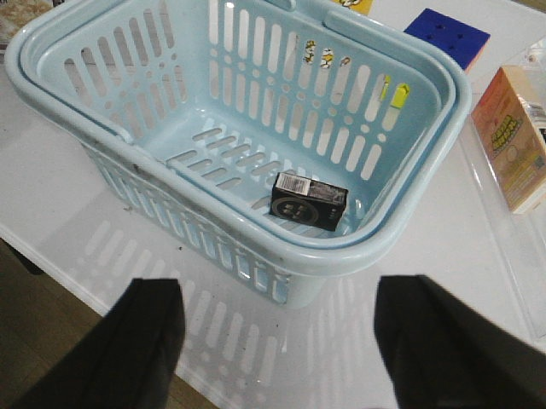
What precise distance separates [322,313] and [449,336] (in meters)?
0.33

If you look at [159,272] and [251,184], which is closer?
[159,272]

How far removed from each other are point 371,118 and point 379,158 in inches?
1.63

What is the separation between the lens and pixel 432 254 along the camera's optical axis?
0.45 m

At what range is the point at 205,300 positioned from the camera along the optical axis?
0.40 metres

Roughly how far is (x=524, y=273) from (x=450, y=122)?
0.791ft

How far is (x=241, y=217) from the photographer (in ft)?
0.80

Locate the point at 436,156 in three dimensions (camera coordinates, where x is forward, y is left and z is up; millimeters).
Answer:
(278, -109, 25)

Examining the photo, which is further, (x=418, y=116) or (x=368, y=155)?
(x=368, y=155)

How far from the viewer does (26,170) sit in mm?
473

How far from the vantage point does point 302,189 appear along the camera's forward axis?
407 mm

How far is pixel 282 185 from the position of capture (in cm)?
40.6

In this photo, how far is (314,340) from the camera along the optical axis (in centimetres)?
38.9

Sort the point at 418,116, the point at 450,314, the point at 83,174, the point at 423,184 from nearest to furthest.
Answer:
the point at 450,314
the point at 423,184
the point at 418,116
the point at 83,174

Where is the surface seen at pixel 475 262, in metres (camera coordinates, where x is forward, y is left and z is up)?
(0.447, -0.217, -0.071)

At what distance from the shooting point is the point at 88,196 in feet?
1.51

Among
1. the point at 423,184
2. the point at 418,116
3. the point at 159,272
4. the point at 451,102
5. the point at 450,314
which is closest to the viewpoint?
the point at 450,314

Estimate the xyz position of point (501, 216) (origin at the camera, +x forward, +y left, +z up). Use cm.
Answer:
(48.2, -26.3, -2.4)

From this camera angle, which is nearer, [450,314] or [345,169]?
[450,314]

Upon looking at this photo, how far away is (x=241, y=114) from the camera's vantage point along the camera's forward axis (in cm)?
51.1

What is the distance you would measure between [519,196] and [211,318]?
0.35 meters

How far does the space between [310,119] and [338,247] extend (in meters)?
0.26

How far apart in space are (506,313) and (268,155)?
11.74 inches
